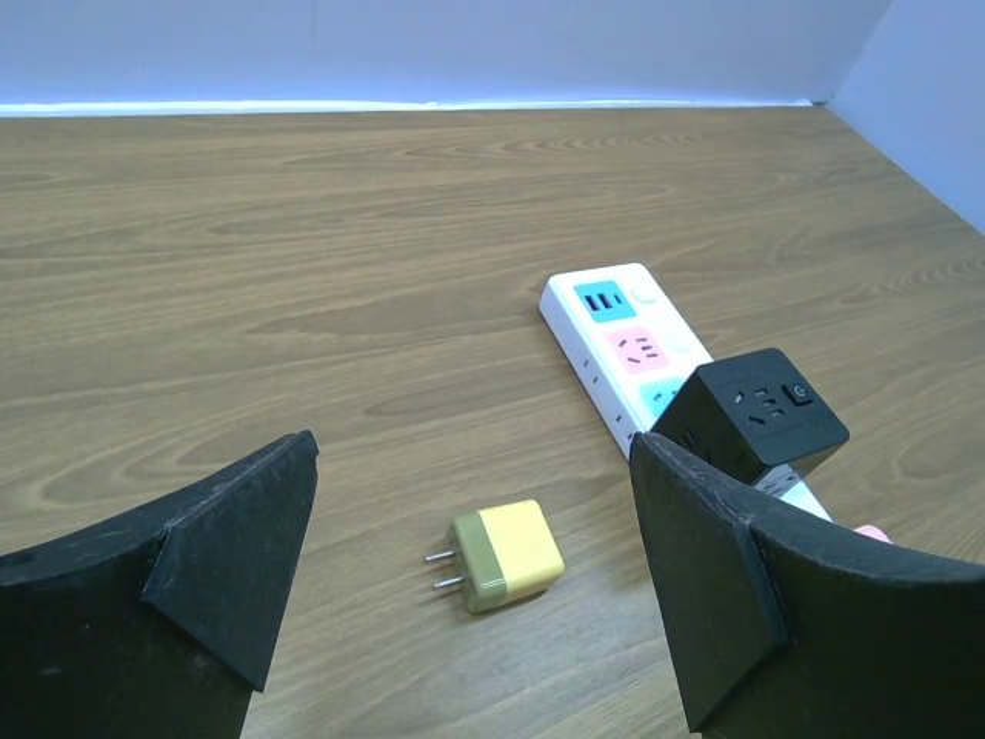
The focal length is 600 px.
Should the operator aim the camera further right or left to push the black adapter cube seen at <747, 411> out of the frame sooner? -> left
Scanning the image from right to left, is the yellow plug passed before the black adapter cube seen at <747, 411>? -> no
